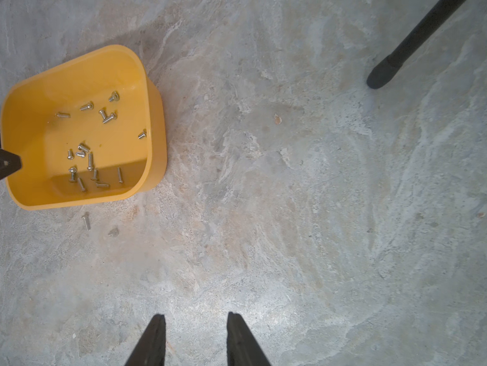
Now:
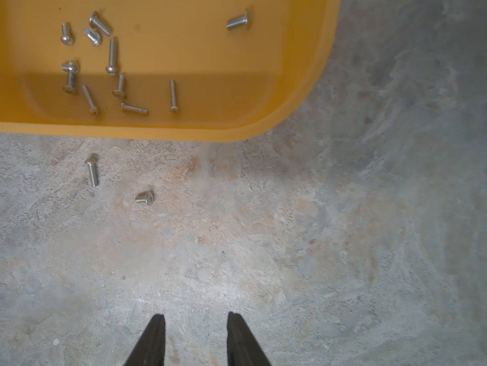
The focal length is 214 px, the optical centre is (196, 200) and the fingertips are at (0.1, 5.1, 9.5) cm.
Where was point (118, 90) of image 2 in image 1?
[94, 177]
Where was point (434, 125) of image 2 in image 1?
[253, 167]
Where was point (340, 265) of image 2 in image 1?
[225, 259]
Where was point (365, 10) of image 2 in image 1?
[203, 117]
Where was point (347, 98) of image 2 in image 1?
[205, 160]
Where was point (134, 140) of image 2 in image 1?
[105, 202]
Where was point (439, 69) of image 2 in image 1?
[246, 137]
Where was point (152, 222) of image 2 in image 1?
[119, 247]
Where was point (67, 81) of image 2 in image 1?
[71, 177]
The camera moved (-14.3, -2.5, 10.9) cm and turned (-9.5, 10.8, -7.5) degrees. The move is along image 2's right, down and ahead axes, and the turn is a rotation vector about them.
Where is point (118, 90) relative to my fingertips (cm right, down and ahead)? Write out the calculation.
Same point in image 1: (94, 177)
Lens distortion: small
Without the rotation = (94, 177) rotated by (9.5, -10.8, 7.5) degrees = (41, 116)
Disparity in x = 41 - 118 = -77 px
Pixels from centre = 41 - 196 = -155 px
Depth = (focal length * move right - pixels from centre * move ahead) / disparity = (214 * (-14.3) - (-155) * 10.9) / (-77) = (-3060.2 - (-1689.5)) / (-77) = -1370.7 / (-77) = 17.8 cm
Right of the camera ≈ -6.4 cm
Down from the camera ≈ -8.6 cm
From the fingertips = (right, down, depth) - fingertips = (-6.4, -8.6, 17.8) - (0.1, 5.1, 9.5) = (-6.5, -13.7, 8.3) cm
Between the fingers? no
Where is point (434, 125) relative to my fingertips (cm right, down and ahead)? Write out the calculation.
Same point in image 1: (253, 167)
Lens distortion: small
Without the rotation = (253, 167) rotated by (9.5, -10.8, 7.5) degrees = (219, 136)
Disparity in x = 219 - 434 = -215 px
Pixels from centre = 219 - 196 = 23 px
Depth = (focal length * move right - pixels from centre * move ahead) / disparity = (214 * (-14.3) - 23 * 10.9) / (-215) = (-3060.2 - 250.7) / (-215) = -3310.9 / (-215) = 15.4 cm
Right of the camera ≈ 17.1 cm
Down from the camera ≈ -5.1 cm
From the fingertips = (right, down, depth) - fingertips = (17.1, -5.1, 15.4) - (0.1, 5.1, 9.5) = (17.0, -10.2, 5.9) cm
Between the fingers? no
